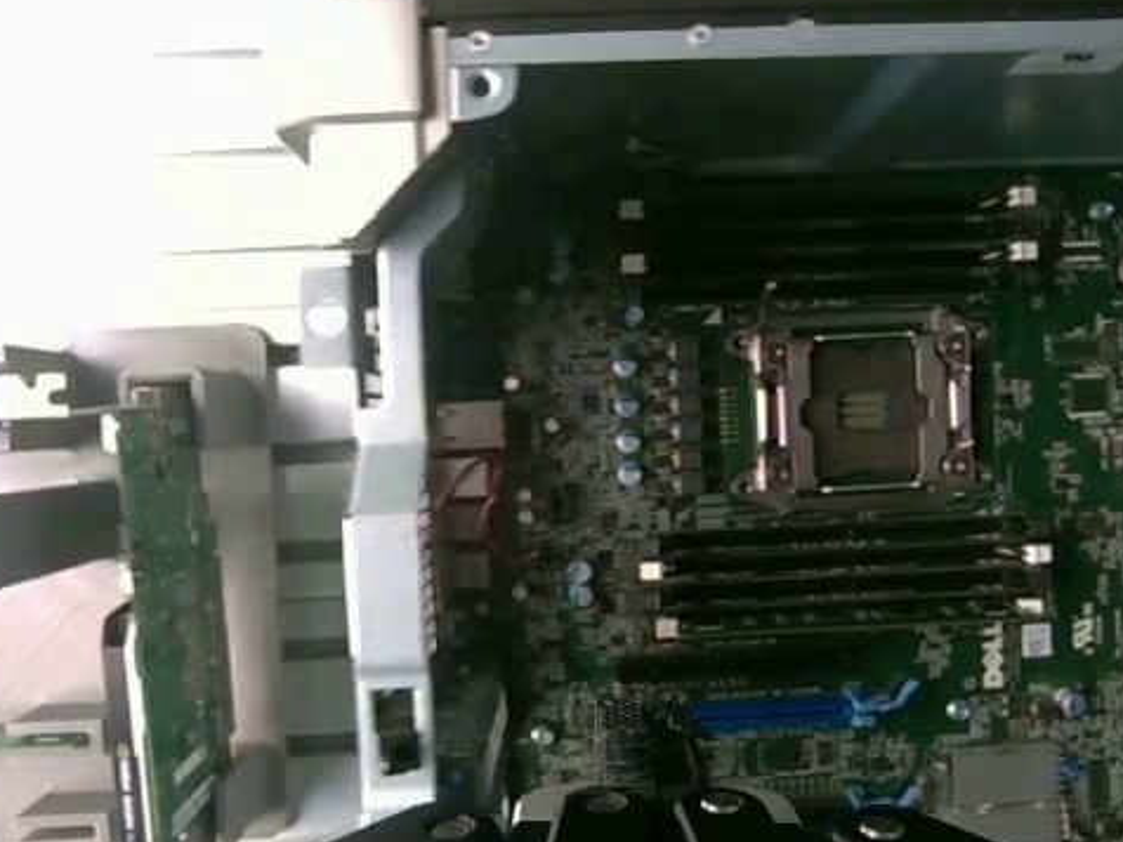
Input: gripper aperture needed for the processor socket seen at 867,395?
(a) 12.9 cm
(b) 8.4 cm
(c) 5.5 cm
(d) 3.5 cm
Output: b
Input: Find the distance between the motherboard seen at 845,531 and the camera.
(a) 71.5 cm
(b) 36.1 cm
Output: b
